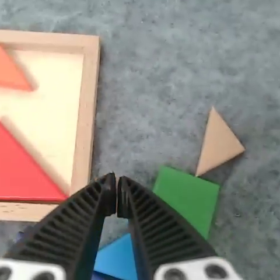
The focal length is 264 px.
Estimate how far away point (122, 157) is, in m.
0.165
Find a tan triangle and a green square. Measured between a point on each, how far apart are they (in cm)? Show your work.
Tan triangle: pixel (218, 143), depth ≈ 16.1 cm
Green square: pixel (186, 195), depth ≈ 14.9 cm
Gap across the image ≈ 3.7 cm
Depth gap = 16.1 - 14.9 = 1.2 cm
Total distance = sqrt(gap across the image^2 + depth gap^2) = sqrt(3.7^2 + 1.2^2) = 3.9 cm
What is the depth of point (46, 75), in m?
0.177
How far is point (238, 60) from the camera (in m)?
0.187
